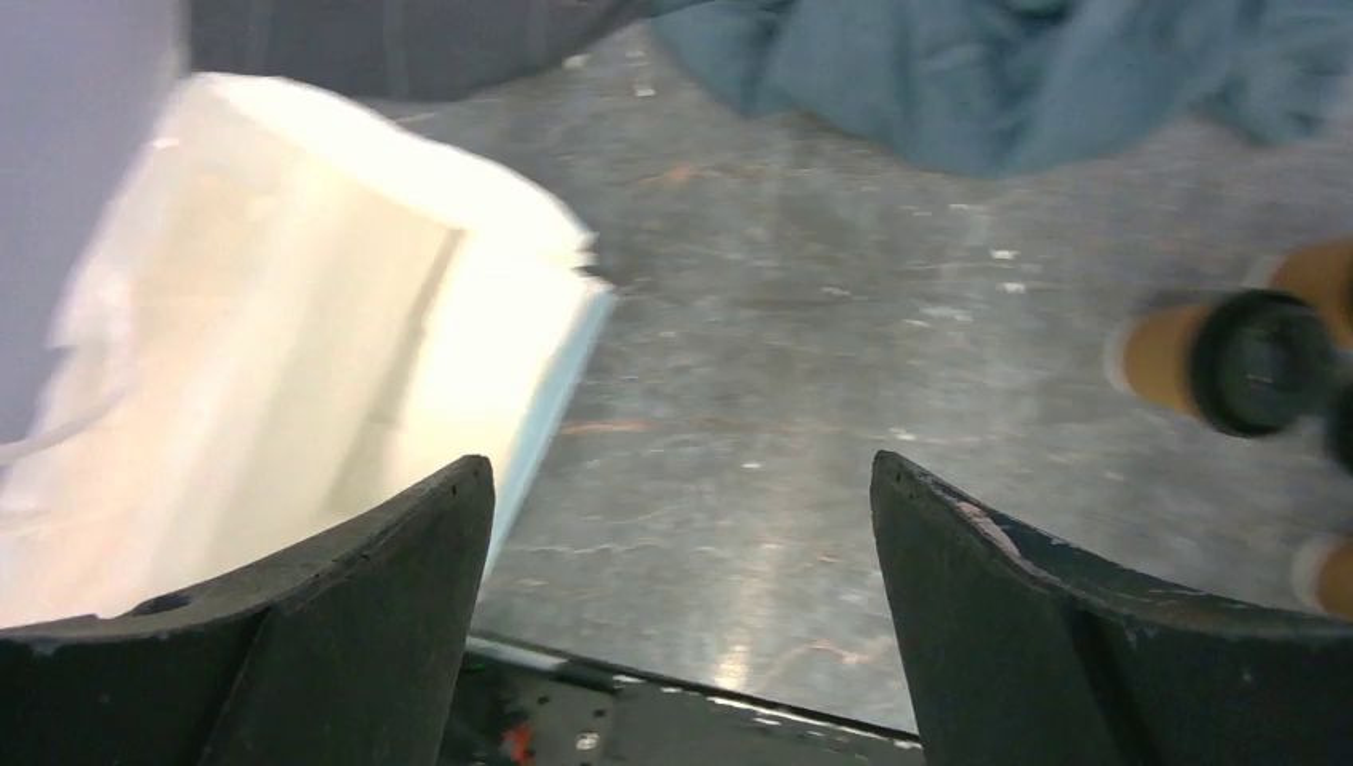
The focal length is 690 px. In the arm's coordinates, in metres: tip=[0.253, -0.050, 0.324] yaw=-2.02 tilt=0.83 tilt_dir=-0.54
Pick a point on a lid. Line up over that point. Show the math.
Lid: at (1261, 371)
Spot straight below the gripper: (637, 387)
Offset right in the image ≈ 0.353 m
Offset up in the image ≈ 0.010 m
Image right, in the arm's axes = (cos(yaw), sin(yaw)) = (cos(-2.02), sin(-2.02)) = (-0.434, -0.901)
Image up, in the arm's axes = (-sin(yaw), cos(yaw)) = (0.901, -0.434)
Move = offset right × image right + offset up × image up = 0.353 × (-0.434, -0.901) + 0.010 × (0.901, -0.434) = (-0.144, -0.322) m
Target = tip + move = (0.253, -0.050) + (-0.144, -0.322) = (0.109, -0.372) m
Length of the move = √((-0.144)² + (-0.322)²) = 0.353 m
Lined up already (within 0.02 m)? 0.353 ≥ 0.02, so no
